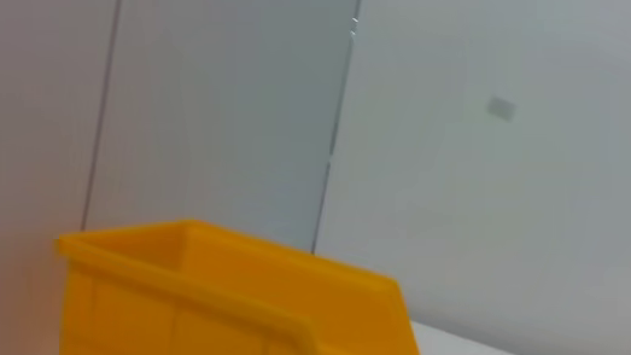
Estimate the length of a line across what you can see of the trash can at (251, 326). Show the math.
Actual size ≈ 22.9 cm
Edge pixels: (60, 326), (410, 326)
Size in pixels = 410 − 60 = 350 px
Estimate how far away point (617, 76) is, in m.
0.803
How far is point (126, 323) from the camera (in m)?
0.450
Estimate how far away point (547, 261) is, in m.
0.830
